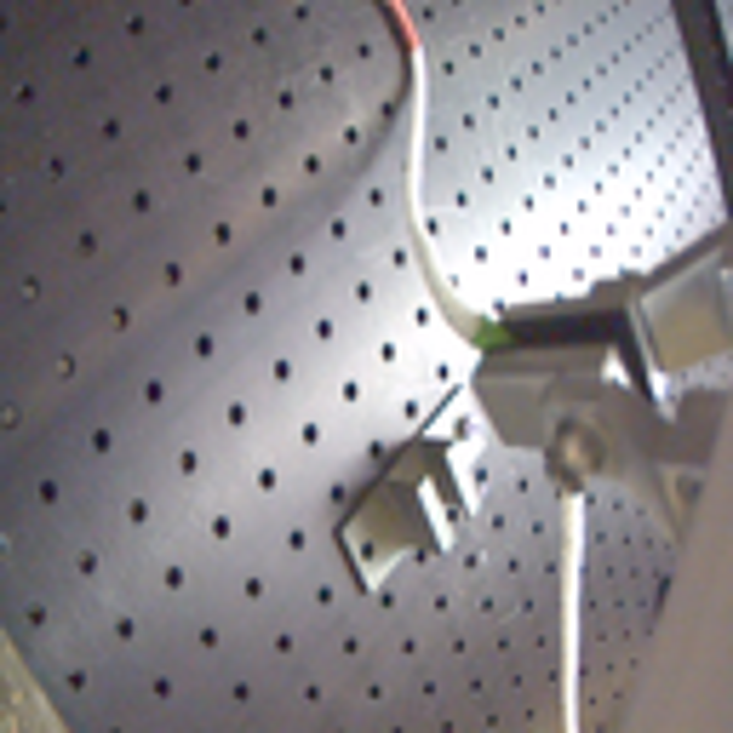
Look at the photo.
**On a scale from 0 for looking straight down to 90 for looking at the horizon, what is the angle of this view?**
34 degrees

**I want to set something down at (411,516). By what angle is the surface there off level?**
90 degrees

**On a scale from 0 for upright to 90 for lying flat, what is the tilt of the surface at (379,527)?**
89 degrees

